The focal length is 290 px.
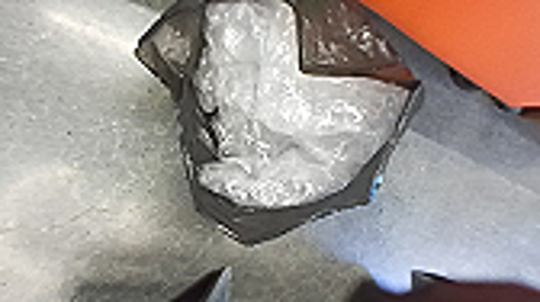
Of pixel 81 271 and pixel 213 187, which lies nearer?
pixel 213 187

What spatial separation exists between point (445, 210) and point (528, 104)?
1.012ft

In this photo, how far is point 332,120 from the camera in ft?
0.953

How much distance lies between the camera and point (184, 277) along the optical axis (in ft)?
1.565

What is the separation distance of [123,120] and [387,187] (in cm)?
55.7

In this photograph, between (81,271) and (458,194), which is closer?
(81,271)

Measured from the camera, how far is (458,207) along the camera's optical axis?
31.12 inches

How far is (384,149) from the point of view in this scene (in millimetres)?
271

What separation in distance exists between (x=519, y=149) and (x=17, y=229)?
1230mm

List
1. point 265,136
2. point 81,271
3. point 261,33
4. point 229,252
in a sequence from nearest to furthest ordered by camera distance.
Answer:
1. point 261,33
2. point 265,136
3. point 81,271
4. point 229,252

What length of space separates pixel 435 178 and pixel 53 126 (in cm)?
80.2

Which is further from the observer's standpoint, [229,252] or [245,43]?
[229,252]

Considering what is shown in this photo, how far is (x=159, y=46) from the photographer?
0.976ft

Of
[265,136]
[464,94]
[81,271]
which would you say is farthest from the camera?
[464,94]

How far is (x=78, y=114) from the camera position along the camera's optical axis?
1.325ft

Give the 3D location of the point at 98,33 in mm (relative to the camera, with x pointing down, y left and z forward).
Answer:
(-165, 240, 408)

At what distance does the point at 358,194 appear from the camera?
280 mm

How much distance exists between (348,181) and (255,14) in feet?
0.640

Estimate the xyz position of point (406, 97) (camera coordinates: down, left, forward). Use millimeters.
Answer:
(-47, -119, 254)

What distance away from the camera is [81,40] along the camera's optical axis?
1.313 ft

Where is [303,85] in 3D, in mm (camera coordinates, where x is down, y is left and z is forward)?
(-64, -33, 283)

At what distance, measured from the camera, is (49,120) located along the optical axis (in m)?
0.391

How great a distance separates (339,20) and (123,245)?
0.424m
